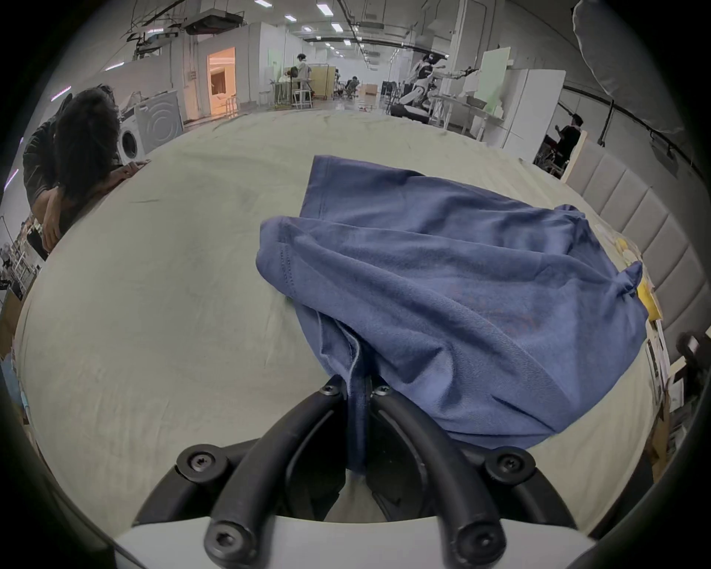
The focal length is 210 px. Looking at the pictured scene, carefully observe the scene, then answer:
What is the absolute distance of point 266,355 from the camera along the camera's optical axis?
9.7 centimetres

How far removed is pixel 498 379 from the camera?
88mm

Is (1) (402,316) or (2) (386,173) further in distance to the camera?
(2) (386,173)

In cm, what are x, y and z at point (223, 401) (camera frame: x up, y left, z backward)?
(-5.7, 6.4, -7.9)

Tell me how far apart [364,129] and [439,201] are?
360mm

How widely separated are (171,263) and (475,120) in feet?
16.996

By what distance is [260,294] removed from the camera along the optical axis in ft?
0.390

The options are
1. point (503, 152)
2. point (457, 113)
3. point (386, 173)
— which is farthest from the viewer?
point (457, 113)

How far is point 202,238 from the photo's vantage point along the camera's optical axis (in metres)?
0.144

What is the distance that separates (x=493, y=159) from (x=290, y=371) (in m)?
0.680

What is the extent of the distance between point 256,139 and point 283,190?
27.3 cm

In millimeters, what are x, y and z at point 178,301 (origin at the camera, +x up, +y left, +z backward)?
(-11, 118, -108)

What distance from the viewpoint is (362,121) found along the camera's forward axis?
494mm

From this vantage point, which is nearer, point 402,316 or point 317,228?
point 402,316

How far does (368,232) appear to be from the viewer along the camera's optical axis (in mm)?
150

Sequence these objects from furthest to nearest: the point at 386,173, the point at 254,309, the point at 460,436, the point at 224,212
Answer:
the point at 386,173, the point at 224,212, the point at 254,309, the point at 460,436

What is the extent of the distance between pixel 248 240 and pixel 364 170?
0.130m

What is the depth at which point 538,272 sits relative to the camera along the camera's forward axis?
0.482 ft

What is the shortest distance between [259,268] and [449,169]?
33.4 cm

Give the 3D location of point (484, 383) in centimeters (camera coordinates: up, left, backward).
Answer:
(-5.1, -6.7, -8.9)

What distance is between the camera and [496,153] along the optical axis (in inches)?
21.38

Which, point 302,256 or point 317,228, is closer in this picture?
point 302,256

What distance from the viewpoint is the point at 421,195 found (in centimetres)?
19.4
